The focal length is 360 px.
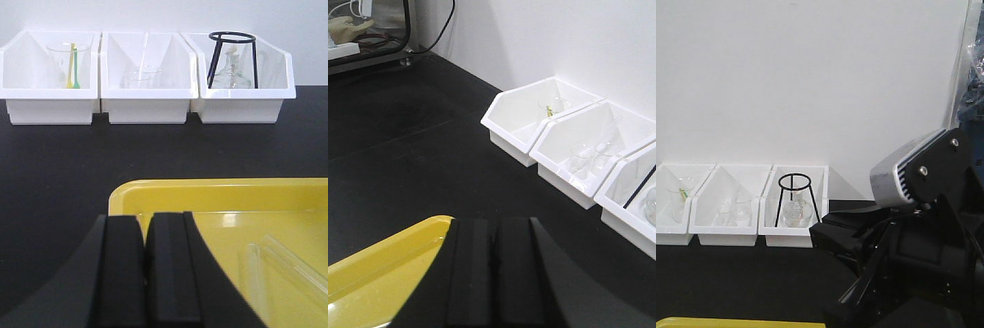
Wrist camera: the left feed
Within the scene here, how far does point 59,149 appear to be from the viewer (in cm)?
50.9

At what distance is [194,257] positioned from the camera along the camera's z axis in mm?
91

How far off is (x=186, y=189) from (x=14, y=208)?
0.188 m

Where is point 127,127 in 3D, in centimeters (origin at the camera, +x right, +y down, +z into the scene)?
(-5.8, -5.8, 58.1)

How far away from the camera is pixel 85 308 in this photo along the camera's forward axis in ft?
0.222

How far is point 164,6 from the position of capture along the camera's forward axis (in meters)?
0.707

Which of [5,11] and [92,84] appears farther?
[5,11]

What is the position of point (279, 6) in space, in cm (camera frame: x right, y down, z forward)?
(23.4, -31.8, 74.0)

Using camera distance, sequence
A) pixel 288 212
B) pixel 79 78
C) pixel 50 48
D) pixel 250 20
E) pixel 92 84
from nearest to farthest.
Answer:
pixel 288 212 < pixel 92 84 < pixel 79 78 < pixel 50 48 < pixel 250 20

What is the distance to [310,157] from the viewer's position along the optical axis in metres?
0.532

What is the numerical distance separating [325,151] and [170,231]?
20.14 inches

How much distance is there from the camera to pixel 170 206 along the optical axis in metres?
0.394

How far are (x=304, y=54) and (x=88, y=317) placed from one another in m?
0.841

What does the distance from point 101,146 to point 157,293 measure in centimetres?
45.7

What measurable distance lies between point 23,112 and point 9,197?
197 mm

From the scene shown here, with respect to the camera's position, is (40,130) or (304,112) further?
(304,112)

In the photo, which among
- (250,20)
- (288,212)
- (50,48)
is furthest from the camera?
(250,20)

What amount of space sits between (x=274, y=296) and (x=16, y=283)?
21.7 cm

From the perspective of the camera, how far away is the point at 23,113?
0.556 metres

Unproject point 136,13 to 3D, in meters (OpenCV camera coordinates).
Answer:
(-0.053, -0.299, 0.705)

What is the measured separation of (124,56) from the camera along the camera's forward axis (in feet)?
2.398

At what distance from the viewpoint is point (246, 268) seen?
0.341 metres
